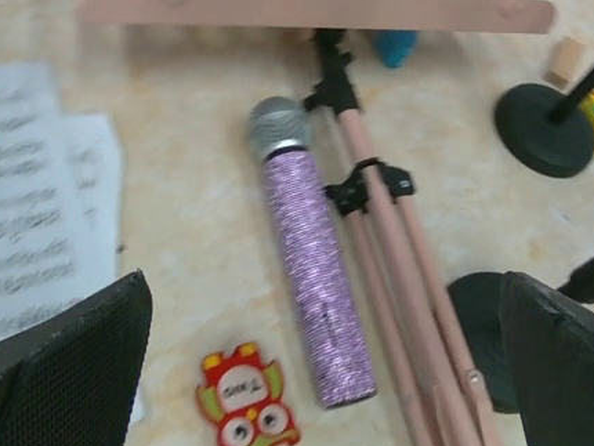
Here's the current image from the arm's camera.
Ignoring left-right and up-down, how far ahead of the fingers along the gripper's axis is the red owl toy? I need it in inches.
2.7 inches.
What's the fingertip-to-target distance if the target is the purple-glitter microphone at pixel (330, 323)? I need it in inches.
9.8 inches.
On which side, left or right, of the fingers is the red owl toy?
Left.
